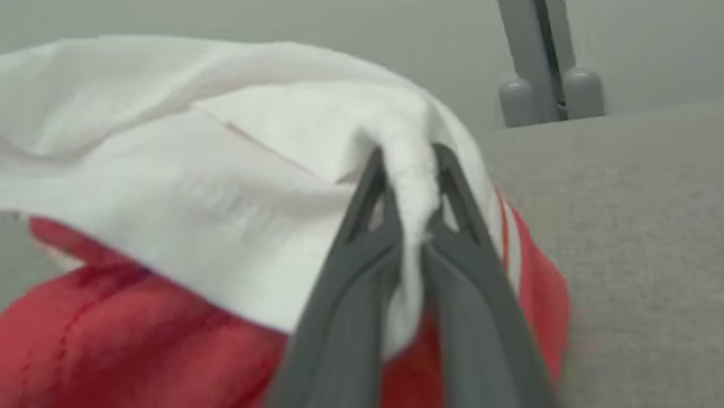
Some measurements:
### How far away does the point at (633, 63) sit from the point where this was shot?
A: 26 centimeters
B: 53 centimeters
B

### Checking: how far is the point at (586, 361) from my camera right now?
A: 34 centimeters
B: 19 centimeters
B

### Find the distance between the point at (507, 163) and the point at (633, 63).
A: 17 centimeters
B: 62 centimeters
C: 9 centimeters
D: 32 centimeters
D

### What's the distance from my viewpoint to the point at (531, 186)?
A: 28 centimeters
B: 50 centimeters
A

